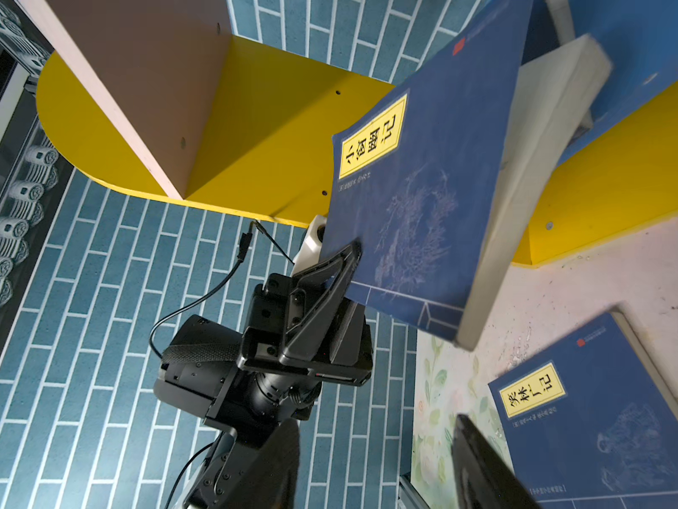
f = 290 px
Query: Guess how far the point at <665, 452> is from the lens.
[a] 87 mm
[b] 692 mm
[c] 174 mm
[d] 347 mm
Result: c
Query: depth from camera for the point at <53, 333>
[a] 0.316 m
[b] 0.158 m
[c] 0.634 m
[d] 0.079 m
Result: c
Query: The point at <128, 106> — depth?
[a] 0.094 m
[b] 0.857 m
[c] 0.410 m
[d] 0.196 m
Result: d
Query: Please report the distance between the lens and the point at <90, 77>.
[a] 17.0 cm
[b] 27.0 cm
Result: a
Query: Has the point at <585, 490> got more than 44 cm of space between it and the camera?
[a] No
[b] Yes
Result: a
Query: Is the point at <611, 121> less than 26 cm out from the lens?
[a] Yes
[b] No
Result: a
